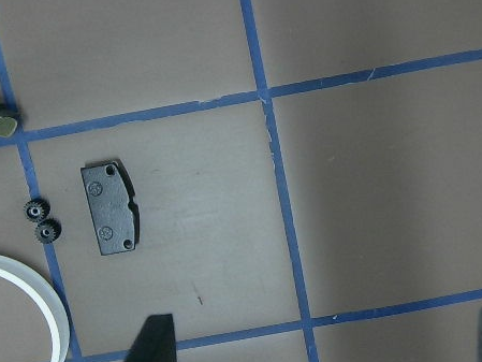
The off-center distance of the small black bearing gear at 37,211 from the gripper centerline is 25.8 cm left.
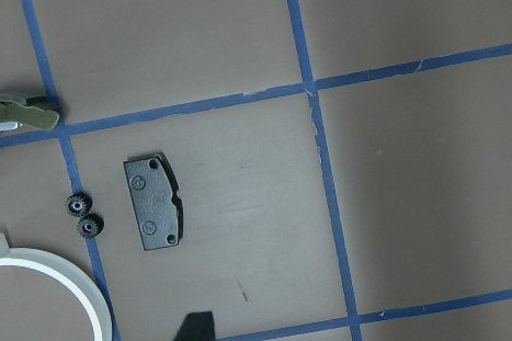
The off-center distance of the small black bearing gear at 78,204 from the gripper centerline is 25.4 cm left.
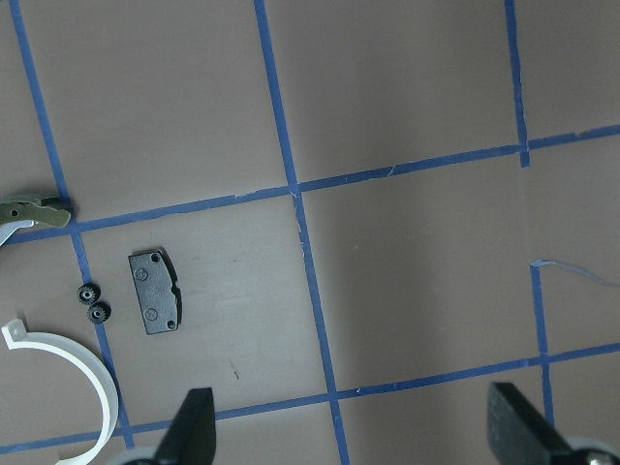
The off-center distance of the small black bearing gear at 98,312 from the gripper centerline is 24.7 cm left.
